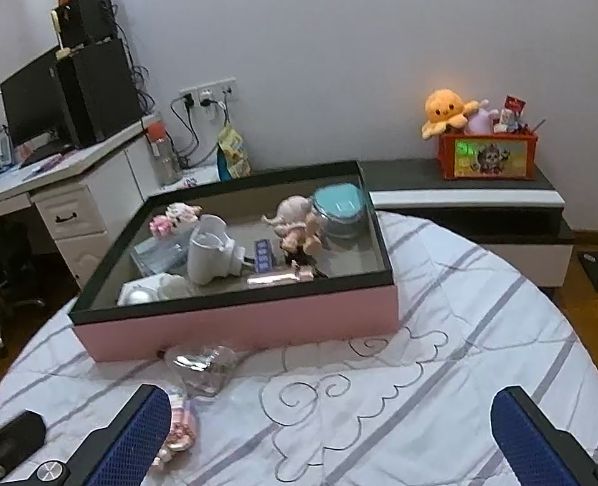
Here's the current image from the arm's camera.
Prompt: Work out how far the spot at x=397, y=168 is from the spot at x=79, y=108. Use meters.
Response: 1.17

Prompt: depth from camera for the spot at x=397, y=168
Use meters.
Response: 1.32

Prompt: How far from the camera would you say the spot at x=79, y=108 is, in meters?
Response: 1.15

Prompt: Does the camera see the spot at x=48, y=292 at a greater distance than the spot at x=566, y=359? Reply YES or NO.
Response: YES

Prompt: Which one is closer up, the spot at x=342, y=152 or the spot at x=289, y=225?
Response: spot at x=289, y=225

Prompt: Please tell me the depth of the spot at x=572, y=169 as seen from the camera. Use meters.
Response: 1.23

